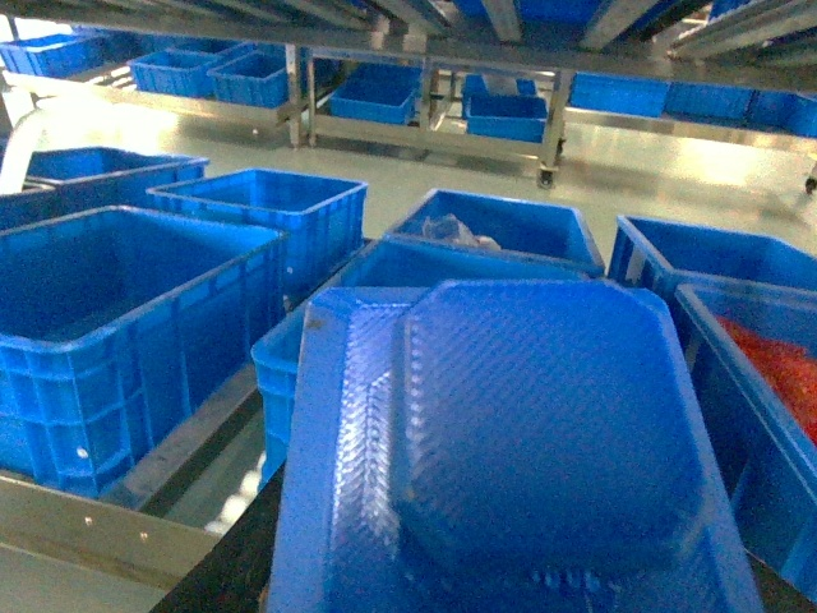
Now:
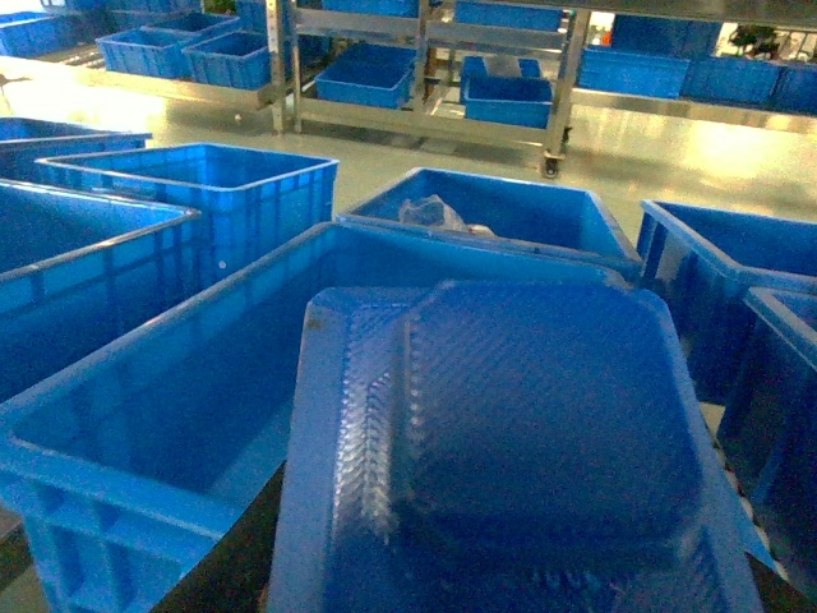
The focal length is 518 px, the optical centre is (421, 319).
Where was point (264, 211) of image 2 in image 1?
[319, 228]
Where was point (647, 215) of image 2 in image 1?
[620, 228]
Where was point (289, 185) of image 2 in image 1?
[334, 207]
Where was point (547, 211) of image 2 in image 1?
[539, 225]
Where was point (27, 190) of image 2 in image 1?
[157, 217]
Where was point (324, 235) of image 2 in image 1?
[378, 249]
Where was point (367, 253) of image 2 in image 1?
[406, 262]
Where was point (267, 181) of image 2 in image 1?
[322, 205]
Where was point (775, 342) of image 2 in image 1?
[691, 322]
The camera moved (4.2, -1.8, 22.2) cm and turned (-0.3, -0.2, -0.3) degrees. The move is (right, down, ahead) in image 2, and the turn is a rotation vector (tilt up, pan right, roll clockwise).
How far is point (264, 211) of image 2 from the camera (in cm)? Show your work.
In image 1: (319, 228)
Lens distortion: small
Corrected for the turn = (319, 228) rotated by (0.3, 0.2, 0.3) degrees = (321, 225)
Shift in x = 321 − 264 = 57 px
Pixels from centre = 321 − 421 = -100 px
Depth = (focal length × move right − pixels from centre × move ahead) ÷ shift = (518 × 4.2 − (-100) × 22.2) ÷ 57 = (2175.6 − (-2220)) ÷ 57 = 4395.6 ÷ 57 = 77.1 cm
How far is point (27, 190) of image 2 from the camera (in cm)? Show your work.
In image 1: (157, 217)
Lens distortion: small
Corrected for the turn = (157, 217) rotated by (0.3, 0.2, 0.3) degrees = (160, 213)
Shift in x = 160 − 27 = 133 px
Pixels from centre = 160 − 421 = -261 px
Depth = (focal length × move right − pixels from centre × move ahead) ÷ shift = (518 × 4.2 − (-261) × 22.2) ÷ 133 = (2175.6 − (-5794.2)) ÷ 133 = 7969.8 ÷ 133 = 59.9 cm
